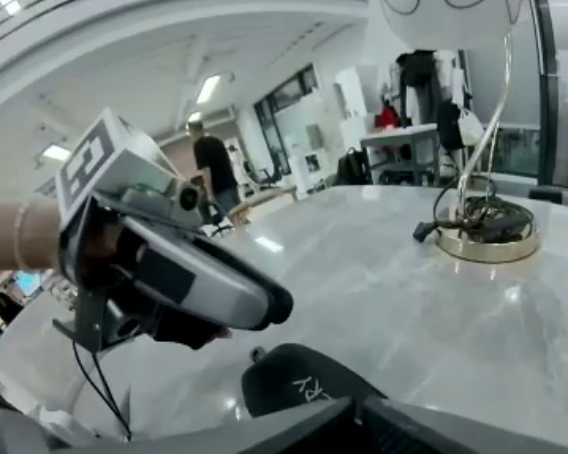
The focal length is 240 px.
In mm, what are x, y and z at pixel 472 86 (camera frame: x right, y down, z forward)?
(1969, -1775, 2106)

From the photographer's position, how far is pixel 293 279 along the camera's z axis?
34.3cm

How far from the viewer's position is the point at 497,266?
0.197 meters

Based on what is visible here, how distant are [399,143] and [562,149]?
184.0 cm

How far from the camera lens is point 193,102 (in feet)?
15.446

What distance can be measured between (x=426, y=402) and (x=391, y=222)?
32.7cm

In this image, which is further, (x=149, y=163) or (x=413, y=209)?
(x=413, y=209)

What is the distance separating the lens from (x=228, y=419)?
6.76 inches

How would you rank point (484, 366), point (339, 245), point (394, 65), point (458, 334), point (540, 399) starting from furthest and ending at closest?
point (394, 65)
point (339, 245)
point (458, 334)
point (484, 366)
point (540, 399)

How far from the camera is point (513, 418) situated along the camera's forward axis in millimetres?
71

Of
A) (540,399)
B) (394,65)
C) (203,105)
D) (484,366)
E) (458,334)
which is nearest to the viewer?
(540,399)

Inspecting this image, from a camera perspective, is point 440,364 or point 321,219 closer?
point 440,364

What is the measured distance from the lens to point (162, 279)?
0.416 feet

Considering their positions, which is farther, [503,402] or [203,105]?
[203,105]

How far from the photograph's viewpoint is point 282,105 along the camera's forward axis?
4783mm

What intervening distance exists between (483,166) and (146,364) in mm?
3490

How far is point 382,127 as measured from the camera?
2.684 metres

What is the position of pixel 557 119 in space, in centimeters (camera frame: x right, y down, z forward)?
(258.5, -134.7, 141.0)

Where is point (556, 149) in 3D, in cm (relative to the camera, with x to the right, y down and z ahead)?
(269.6, -105.3, 150.5)

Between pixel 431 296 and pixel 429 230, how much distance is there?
113mm

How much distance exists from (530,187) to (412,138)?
5.178ft

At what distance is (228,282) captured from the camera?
12.4cm

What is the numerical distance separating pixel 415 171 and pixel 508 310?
226.3cm
